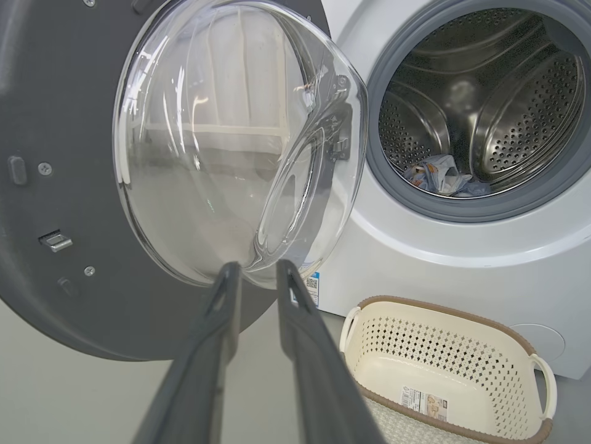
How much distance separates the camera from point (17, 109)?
0.124 m or so.

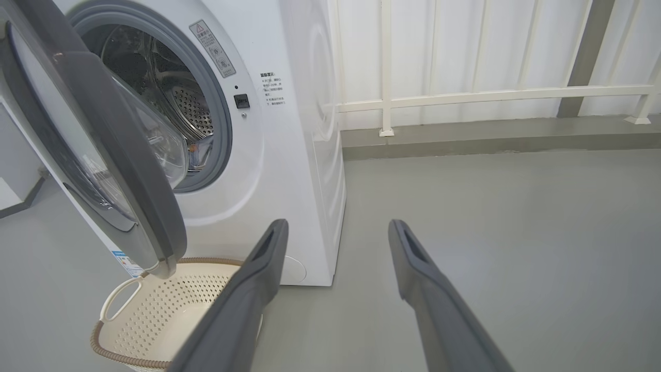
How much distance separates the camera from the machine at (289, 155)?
0.400 m or so.

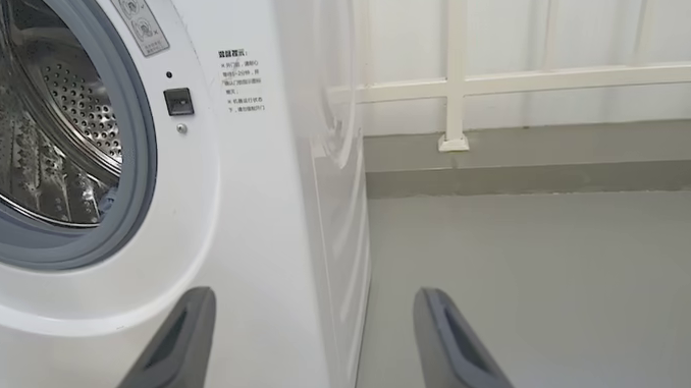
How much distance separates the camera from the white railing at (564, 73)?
1.062 m or so.

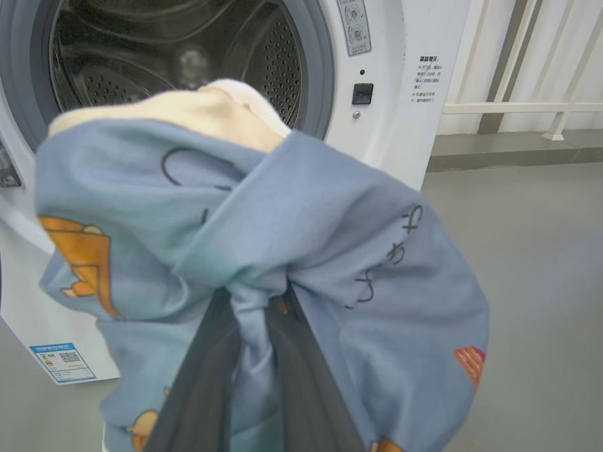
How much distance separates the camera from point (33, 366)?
0.482 m or so.

